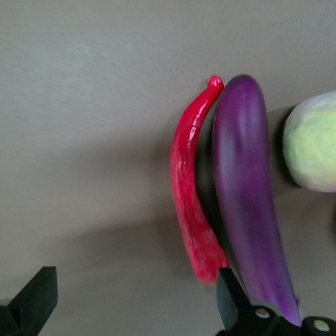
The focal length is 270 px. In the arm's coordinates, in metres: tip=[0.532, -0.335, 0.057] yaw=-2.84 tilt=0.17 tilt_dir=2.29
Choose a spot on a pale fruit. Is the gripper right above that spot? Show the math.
Pale fruit: at (333, 139)
Spot straight below the gripper: (137, 230)
Gap right in the picture ~ 0.121 m
Gap up in the picture ~ 0.078 m
Picture right, in the arm's axes = (cos(yaw), sin(yaw)) = (cos(-2.84), sin(-2.84)) = (-0.955, -0.297)
Picture up, in the arm's axes = (-sin(yaw), cos(yaw)) = (0.297, -0.955)
Move = gap right * picture right + gap up * picture up = 0.121 * (-0.955, -0.297) + 0.078 * (0.297, -0.955) = (-0.092, -0.110) m
New position = tip + move = (0.532, -0.335) + (-0.092, -0.110) = (0.440, -0.445) m
Length of the move = sqrt((-0.092)**2 + (-0.110)**2) = 0.143 m
Lined up (within 0.02 m)? 0.143 >= 0.02, so no
